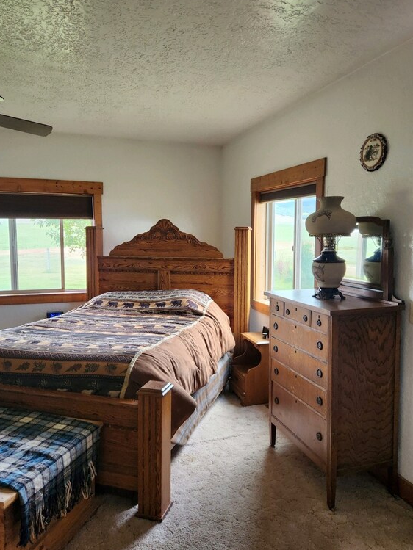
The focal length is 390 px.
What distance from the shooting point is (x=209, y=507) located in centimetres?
210

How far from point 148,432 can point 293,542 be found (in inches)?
33.4

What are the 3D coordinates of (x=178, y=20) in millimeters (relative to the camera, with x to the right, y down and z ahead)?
(-139, -1259, 1933)

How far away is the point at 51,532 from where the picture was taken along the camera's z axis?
5.82 feet

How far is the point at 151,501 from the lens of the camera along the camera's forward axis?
2.02 meters

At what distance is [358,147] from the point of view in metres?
2.50

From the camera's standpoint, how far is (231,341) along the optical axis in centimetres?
359

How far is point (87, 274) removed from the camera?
4.27m

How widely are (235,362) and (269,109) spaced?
2.30m

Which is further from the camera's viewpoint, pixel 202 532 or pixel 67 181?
pixel 67 181

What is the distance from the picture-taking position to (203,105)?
3248 millimetres

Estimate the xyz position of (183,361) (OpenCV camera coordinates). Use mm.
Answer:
(-147, 553, 2531)

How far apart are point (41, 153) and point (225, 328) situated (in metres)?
2.76

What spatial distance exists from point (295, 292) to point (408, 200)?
860 millimetres

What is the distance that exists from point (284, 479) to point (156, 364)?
1.02 metres

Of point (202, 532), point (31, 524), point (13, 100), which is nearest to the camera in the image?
point (31, 524)

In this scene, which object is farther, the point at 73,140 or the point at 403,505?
the point at 73,140

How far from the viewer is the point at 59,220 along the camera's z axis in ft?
14.9

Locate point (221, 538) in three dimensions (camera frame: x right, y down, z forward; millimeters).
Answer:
(72, 1248, 1883)

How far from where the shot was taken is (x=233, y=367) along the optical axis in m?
3.64

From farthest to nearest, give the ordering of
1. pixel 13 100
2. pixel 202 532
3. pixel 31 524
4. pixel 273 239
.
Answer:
pixel 273 239
pixel 13 100
pixel 202 532
pixel 31 524

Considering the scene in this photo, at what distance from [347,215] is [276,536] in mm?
1707

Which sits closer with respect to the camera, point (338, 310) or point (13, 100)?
point (338, 310)
